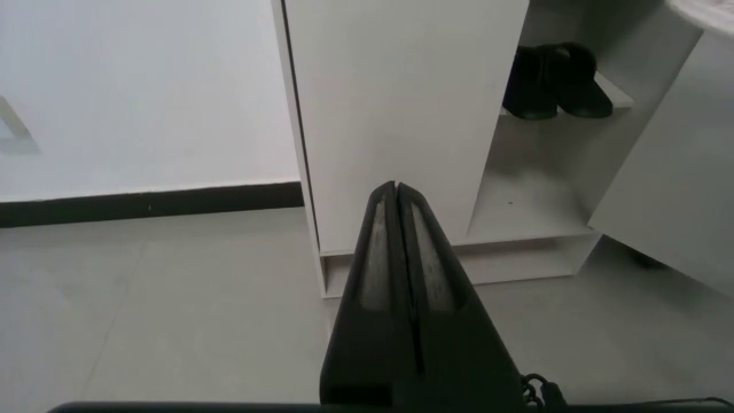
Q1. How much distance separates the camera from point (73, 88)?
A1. Looks like 665 mm.

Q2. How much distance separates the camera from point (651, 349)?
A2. Looks like 663 mm.

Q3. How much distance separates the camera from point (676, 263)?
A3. Looks like 588 mm.

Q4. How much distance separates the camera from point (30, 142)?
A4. Looks like 727 mm.

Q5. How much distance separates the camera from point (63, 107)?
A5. Looks like 685 mm.

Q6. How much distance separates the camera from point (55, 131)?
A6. Looks like 715 mm.

